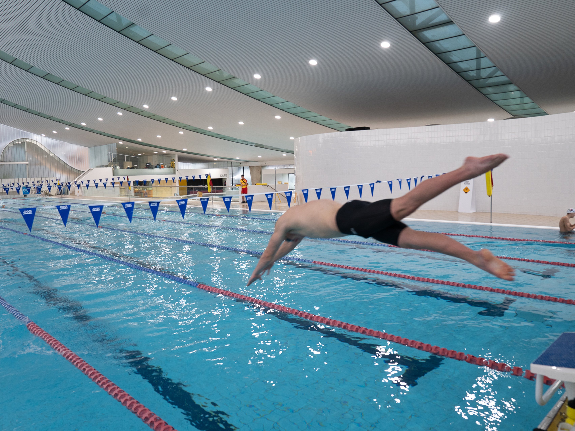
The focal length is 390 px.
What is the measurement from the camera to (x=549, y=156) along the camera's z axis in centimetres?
1105

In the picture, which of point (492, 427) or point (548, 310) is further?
point (548, 310)

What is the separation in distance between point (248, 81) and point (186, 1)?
5.18 metres

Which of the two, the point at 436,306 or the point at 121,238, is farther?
the point at 121,238

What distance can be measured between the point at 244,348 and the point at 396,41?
33.0 feet

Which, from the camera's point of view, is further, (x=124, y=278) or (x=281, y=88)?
(x=281, y=88)

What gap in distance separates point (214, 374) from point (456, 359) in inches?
75.1

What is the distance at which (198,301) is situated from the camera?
4702 mm

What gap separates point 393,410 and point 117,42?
46.7ft

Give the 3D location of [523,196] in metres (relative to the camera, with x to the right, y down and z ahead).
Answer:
(7.00, -0.57, 11.62)

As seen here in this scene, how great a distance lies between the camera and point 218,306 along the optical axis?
4469 millimetres

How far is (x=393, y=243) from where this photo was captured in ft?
7.29

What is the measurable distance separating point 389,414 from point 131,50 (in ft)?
47.7

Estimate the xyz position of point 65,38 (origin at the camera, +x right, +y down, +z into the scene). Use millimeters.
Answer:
(-7431, -5921, 13038)

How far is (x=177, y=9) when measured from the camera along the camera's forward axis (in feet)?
33.7

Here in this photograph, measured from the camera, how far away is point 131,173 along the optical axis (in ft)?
102

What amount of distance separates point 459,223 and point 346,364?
7.85 meters

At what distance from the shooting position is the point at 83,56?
14.4 m

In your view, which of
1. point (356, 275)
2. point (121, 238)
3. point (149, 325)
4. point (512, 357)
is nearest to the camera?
point (512, 357)

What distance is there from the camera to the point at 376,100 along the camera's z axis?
15789 millimetres

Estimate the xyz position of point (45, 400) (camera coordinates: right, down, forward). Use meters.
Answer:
(-1.66, 1.27, 2.68)

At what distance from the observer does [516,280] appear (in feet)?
17.0

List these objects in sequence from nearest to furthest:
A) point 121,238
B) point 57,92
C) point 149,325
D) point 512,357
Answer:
point 512,357 < point 149,325 < point 121,238 < point 57,92
